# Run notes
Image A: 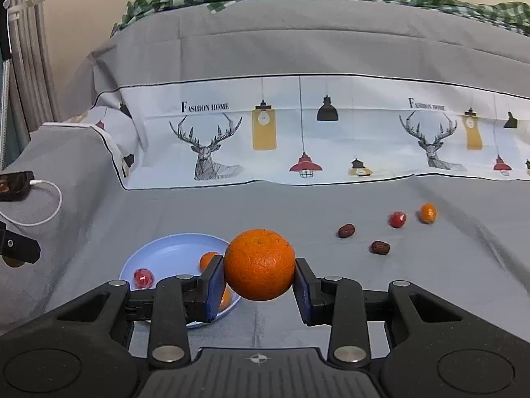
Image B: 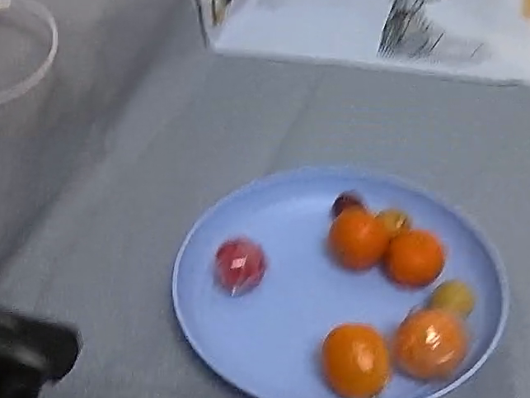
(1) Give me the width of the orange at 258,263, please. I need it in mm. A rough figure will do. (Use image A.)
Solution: 30 mm
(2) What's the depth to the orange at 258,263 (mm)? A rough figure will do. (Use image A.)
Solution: 125 mm
